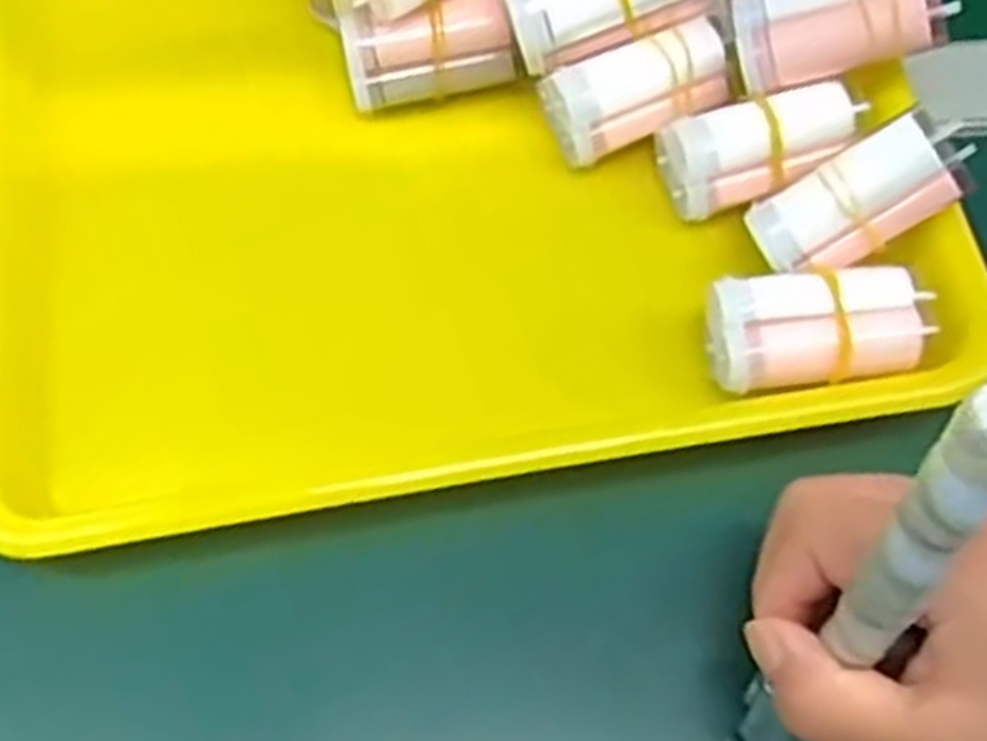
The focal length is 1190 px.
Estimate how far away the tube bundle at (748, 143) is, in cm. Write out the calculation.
Opposite edges: (662, 179), (867, 106)
Actual size: about 7.6 cm
Apparent size = sqrt((867 - 662)^2 + (179 - 106)^2) = 218 px
Distance from the camera = focal length * actual size / apparent size = 1190 * 7.6 / 218 = 41.5 cm
